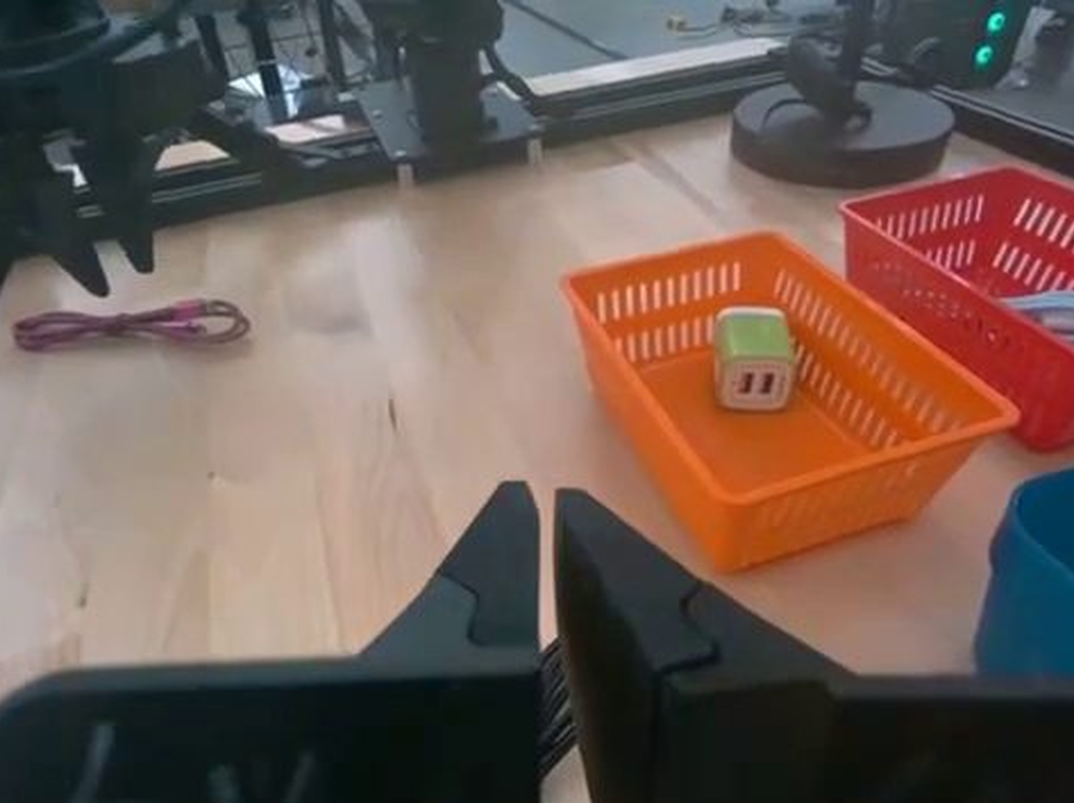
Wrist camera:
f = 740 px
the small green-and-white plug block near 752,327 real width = 0.03 metres
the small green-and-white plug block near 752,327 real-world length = 0.05 metres
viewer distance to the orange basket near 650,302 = 0.35 metres
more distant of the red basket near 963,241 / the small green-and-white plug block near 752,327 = The red basket
